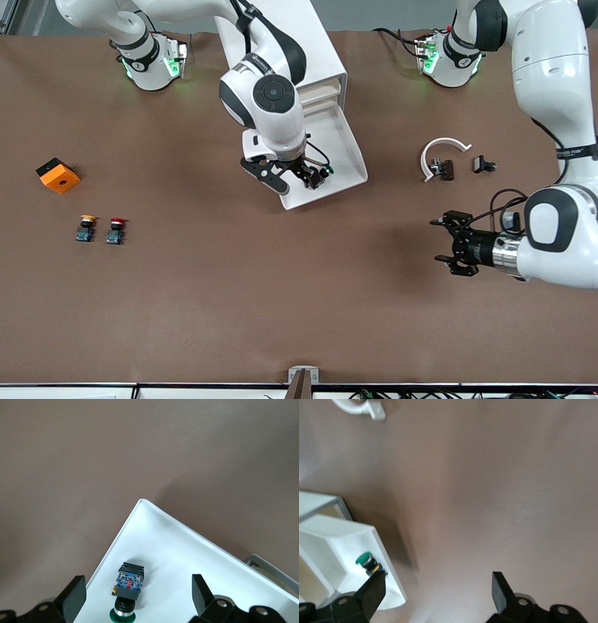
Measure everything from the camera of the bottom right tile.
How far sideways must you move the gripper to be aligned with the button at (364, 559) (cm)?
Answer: Roughly 19.7 centimeters left.
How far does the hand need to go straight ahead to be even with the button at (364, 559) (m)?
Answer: 0.269 meters in the pointing direction.
